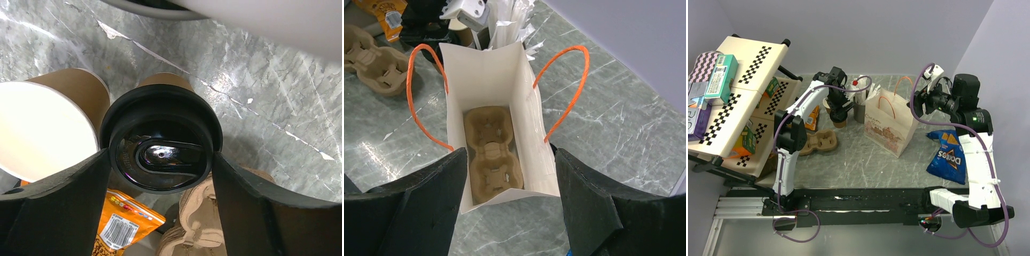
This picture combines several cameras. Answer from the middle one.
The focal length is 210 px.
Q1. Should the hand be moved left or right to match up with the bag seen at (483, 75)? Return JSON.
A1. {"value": "left"}

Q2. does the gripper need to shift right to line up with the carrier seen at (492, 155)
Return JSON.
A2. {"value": false}

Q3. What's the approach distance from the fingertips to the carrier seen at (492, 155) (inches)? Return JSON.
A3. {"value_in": 6}

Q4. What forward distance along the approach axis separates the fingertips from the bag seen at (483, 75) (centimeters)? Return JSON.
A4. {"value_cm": 20}

